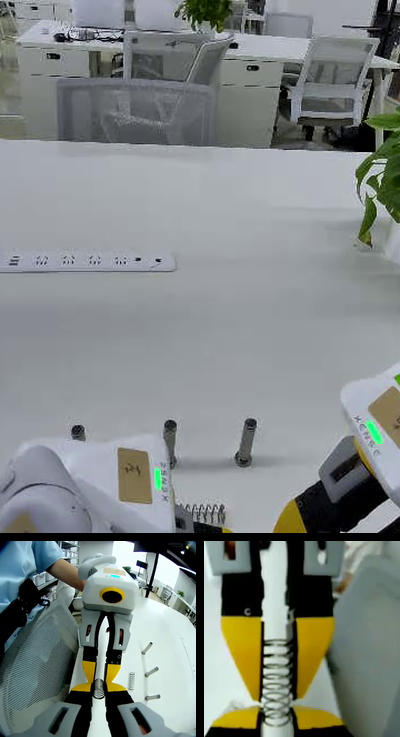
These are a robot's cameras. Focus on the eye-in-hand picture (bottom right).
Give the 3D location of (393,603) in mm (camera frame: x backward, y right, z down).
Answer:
(-236, 116, -41)

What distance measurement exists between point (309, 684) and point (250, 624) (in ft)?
0.15

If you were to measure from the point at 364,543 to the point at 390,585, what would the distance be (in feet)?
2.29

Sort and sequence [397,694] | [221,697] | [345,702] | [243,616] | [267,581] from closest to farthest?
[243,616] < [397,694] < [221,697] < [345,702] < [267,581]

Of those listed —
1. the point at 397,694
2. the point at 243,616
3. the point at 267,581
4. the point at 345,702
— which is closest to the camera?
the point at 243,616

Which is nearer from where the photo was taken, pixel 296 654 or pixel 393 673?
pixel 296 654

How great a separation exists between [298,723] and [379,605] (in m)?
0.21

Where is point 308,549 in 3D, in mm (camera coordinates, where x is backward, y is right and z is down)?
(-102, 4, -48)

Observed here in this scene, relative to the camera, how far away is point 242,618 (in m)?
0.10

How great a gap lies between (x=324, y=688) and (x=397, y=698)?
0.09m

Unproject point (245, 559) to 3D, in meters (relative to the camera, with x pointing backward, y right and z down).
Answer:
(-0.095, -0.028, -0.040)

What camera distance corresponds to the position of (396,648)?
218 millimetres

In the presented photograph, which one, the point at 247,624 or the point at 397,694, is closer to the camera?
the point at 247,624

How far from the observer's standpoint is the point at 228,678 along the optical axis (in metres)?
0.25

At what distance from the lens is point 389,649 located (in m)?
0.23

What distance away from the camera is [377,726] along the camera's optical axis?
201 mm

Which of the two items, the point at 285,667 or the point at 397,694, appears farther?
the point at 397,694

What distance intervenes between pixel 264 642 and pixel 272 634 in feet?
0.78

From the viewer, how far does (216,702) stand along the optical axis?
21.8cm

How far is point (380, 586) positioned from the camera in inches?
10.16

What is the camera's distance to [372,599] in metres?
0.27

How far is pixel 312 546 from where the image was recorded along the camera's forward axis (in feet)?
0.34

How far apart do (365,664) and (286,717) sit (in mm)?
156
